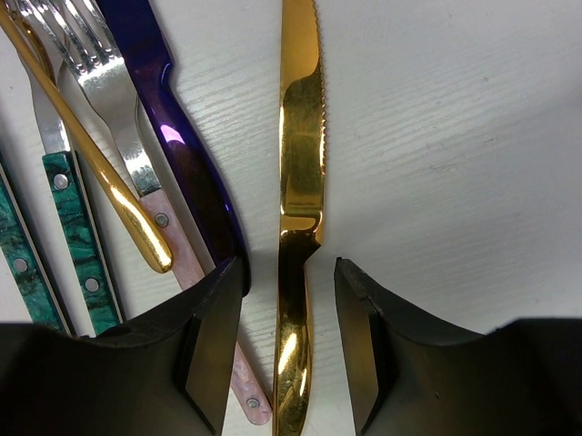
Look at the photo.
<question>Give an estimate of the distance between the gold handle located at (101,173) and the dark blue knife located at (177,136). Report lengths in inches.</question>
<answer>1.4</answer>
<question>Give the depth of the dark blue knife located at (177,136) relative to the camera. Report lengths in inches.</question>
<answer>5.8</answer>
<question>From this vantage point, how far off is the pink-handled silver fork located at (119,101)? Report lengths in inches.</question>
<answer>5.8</answer>
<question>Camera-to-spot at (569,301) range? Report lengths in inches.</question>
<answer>5.9</answer>
